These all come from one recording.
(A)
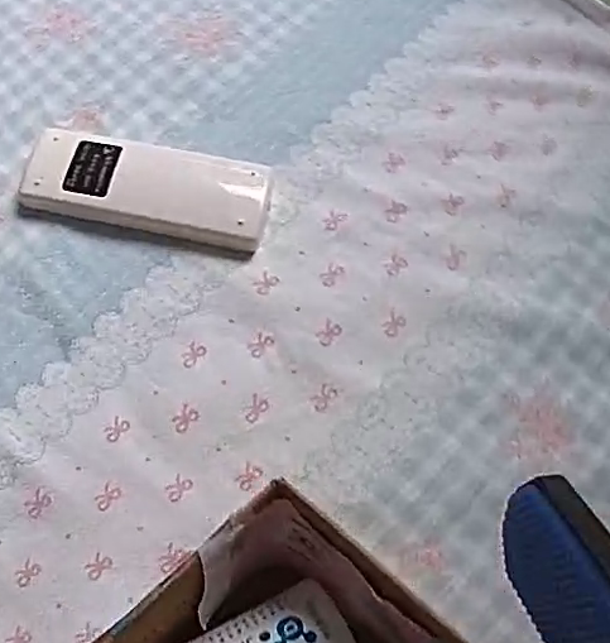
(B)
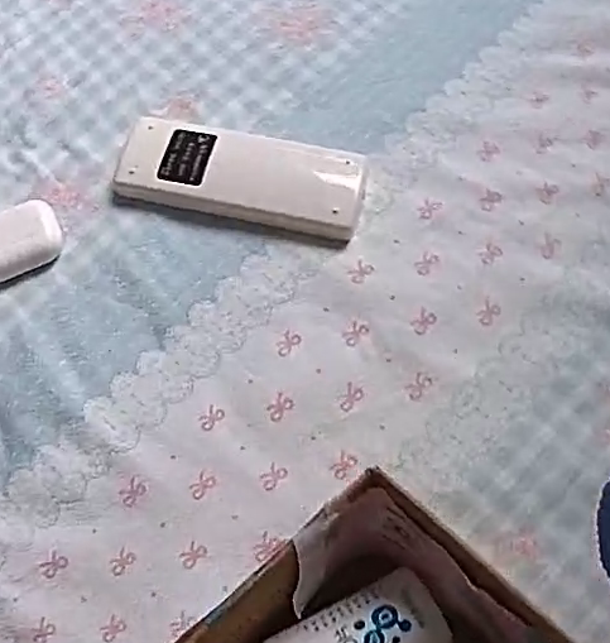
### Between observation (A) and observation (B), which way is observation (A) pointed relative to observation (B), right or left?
Right

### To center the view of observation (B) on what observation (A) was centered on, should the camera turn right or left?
Right

